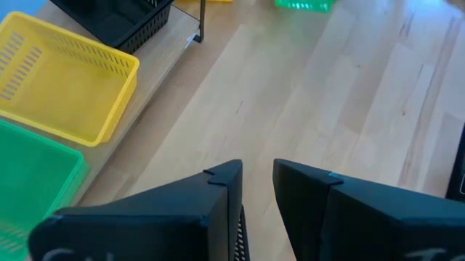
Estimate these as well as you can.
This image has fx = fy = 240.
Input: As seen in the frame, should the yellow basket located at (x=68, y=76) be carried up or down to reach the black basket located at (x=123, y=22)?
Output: up
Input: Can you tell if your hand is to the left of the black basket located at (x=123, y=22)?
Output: no
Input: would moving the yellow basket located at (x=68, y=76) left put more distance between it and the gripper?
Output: yes
